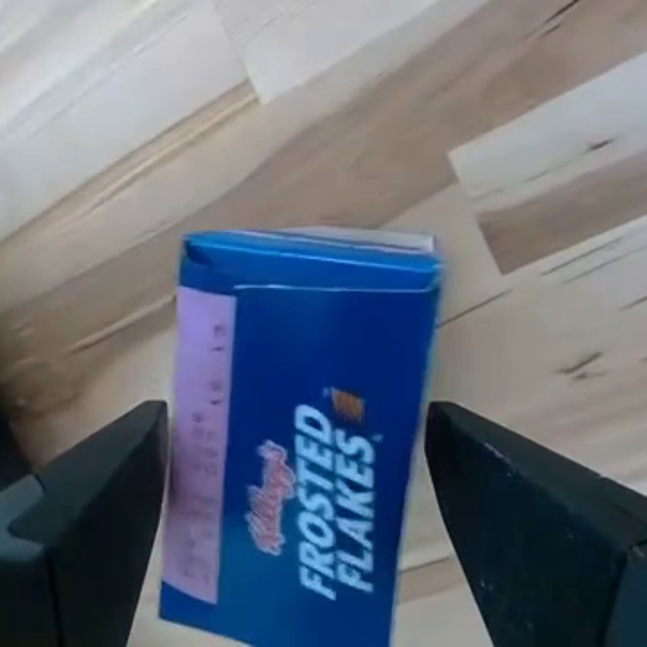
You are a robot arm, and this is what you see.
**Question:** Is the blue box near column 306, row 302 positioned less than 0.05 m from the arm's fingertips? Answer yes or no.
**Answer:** Yes.

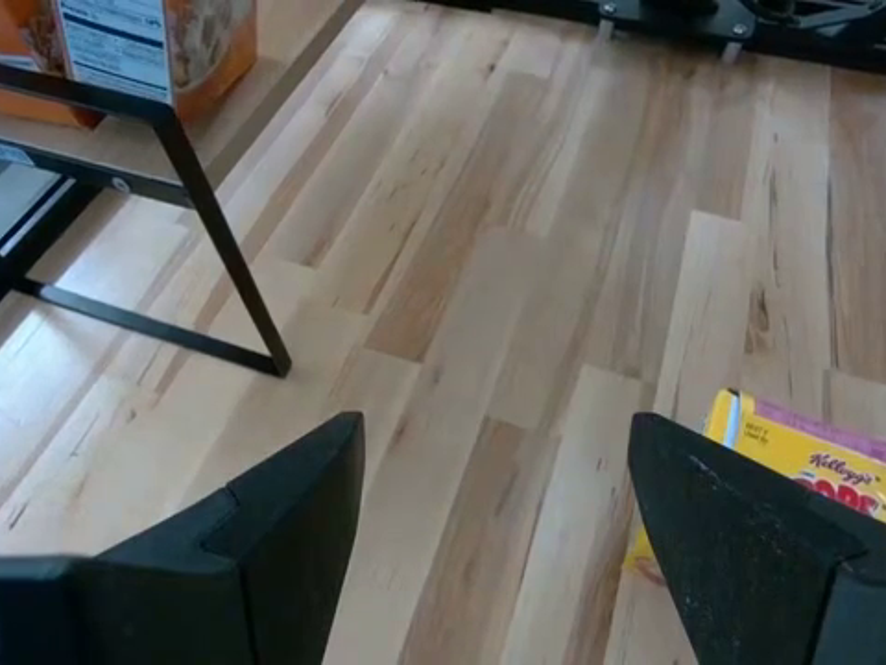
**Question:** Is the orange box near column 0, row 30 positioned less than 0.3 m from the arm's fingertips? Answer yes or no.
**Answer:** Yes.

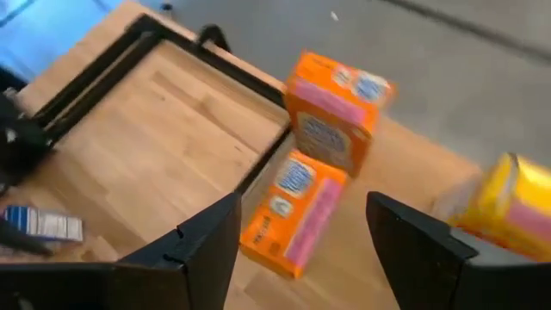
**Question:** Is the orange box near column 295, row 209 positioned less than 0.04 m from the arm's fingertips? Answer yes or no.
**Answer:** No.

